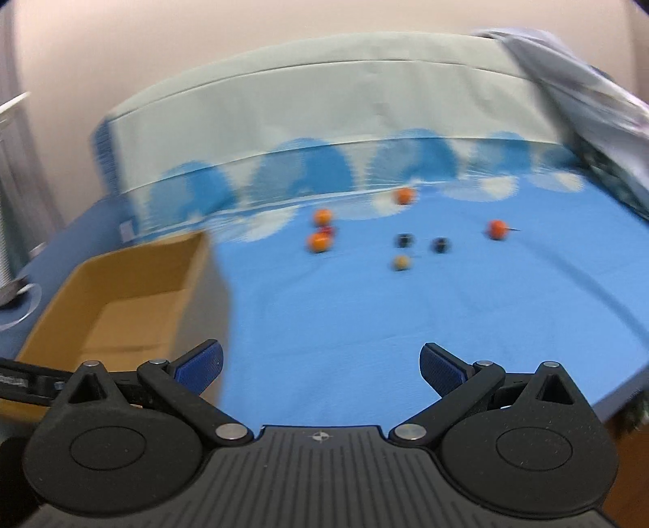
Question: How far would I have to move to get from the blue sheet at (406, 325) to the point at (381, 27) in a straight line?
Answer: Close to 82.5 centimetres.

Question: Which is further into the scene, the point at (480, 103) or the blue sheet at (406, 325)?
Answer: The point at (480, 103) is more distant.

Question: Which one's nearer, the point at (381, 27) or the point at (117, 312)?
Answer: Should be the point at (117, 312).

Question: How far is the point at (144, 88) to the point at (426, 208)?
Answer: Estimated: 88.8 centimetres.

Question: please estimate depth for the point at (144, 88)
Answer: Approximately 69.0 centimetres.

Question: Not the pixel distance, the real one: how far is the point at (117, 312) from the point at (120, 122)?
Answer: roughly 53.3 centimetres

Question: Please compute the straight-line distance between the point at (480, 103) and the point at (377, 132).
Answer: Approximately 32.6 centimetres.

